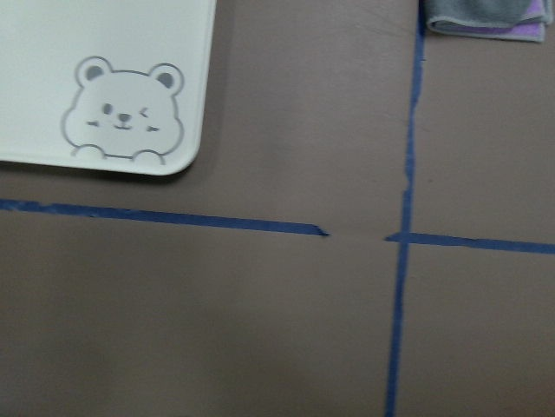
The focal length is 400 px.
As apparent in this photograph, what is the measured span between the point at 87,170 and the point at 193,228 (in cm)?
11.3

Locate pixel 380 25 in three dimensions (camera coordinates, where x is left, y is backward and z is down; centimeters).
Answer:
(-10.1, -39.9, -18.0)

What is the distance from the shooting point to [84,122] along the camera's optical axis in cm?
37.9

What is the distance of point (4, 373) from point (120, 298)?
123 mm

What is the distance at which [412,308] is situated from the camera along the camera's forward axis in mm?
382

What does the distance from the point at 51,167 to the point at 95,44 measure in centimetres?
12.5

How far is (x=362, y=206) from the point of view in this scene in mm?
386

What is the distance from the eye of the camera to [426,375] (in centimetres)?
37.9

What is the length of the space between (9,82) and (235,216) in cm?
24.9

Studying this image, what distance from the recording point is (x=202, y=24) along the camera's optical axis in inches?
15.36

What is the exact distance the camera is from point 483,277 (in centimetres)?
38.7

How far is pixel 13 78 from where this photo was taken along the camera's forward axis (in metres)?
0.378

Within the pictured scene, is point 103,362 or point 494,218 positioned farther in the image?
point 494,218

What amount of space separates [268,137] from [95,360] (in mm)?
261

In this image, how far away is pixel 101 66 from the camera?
383mm

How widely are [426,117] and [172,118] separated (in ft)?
0.811

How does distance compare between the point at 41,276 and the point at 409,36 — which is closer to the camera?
the point at 41,276

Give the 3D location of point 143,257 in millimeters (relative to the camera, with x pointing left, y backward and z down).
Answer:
(126, -374, 47)

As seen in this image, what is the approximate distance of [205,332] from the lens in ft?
1.222

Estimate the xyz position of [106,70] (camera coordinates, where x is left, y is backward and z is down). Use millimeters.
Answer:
(165, -383, -130)
